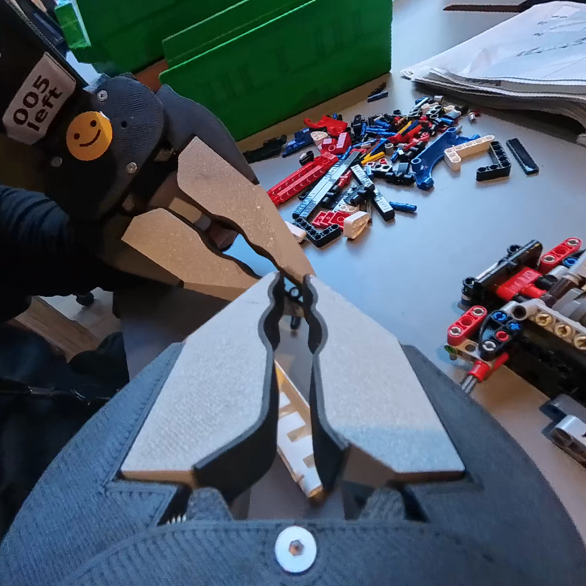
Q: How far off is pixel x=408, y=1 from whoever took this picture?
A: 63.0 centimetres
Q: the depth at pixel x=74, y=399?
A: 26.5 centimetres
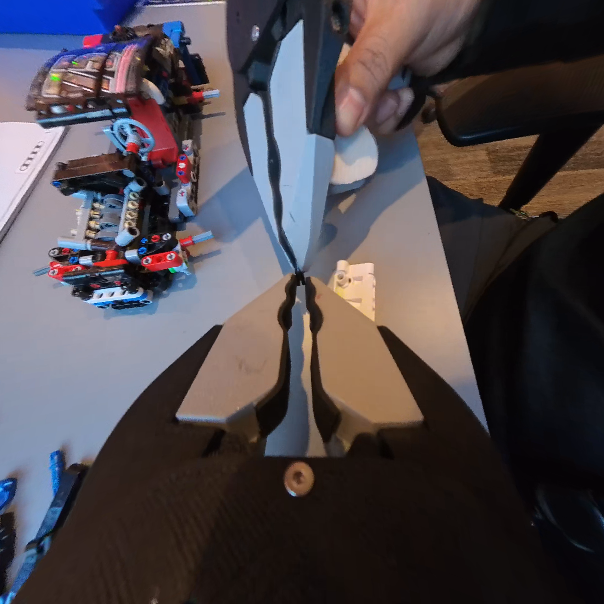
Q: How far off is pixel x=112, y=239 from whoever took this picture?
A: 17.2 centimetres
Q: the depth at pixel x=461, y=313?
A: 25.0 centimetres
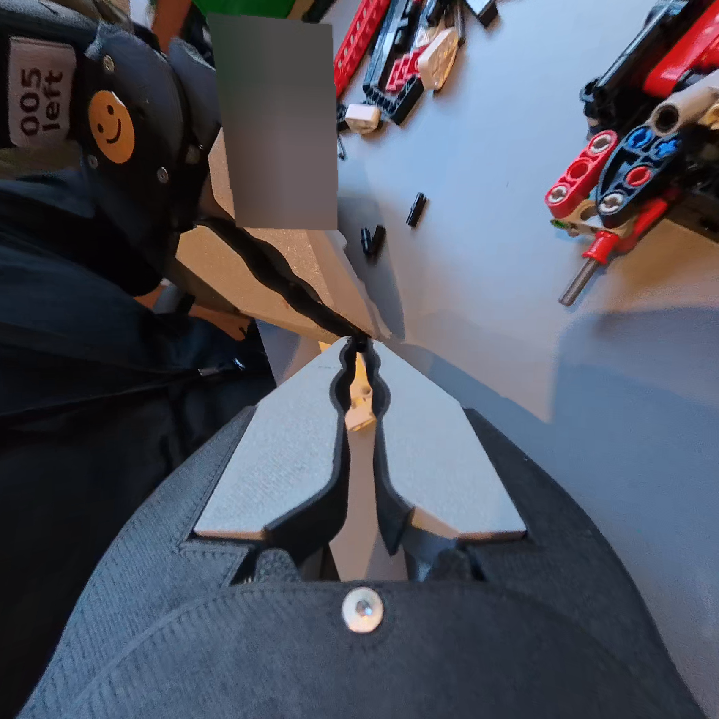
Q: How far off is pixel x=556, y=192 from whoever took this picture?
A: 11.0 centimetres
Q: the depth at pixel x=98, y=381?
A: 24.1 centimetres
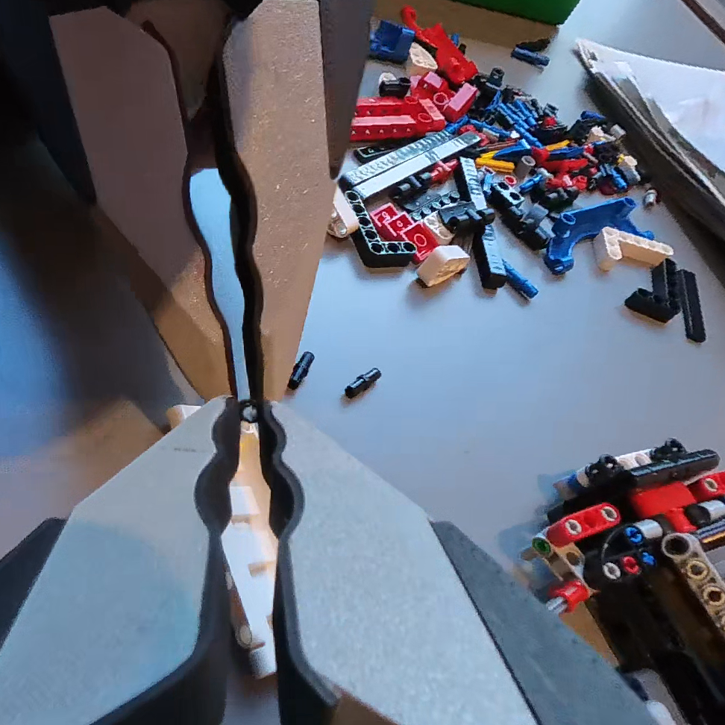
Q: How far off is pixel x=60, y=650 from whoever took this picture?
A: 6.3 centimetres
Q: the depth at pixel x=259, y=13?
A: 15.5 centimetres
